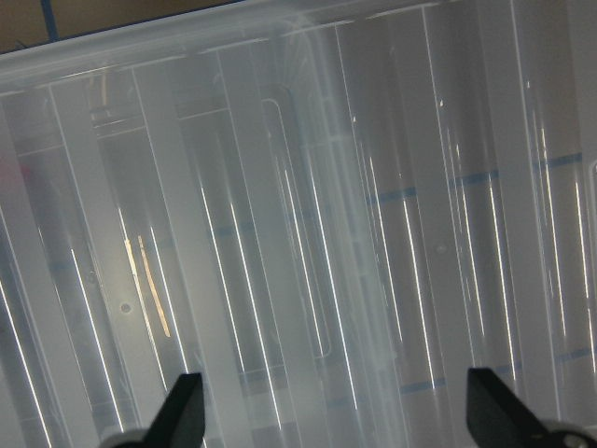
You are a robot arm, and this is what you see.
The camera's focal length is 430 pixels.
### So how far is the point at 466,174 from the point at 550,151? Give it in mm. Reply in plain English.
distance from the point at 466,174 to the point at 550,151 is roughly 99 millimetres

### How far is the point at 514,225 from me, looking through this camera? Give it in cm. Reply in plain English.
Seen from the camera, the point at 514,225 lies at a depth of 50.7 centimetres.

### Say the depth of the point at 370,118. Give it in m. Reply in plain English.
The point at 370,118 is at a depth of 0.485 metres.

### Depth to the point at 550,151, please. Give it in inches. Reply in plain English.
The range from the camera to the point at 550,151 is 19.5 inches.

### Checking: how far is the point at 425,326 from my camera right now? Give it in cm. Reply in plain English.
The distance from the camera to the point at 425,326 is 52.3 centimetres.

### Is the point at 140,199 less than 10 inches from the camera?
no

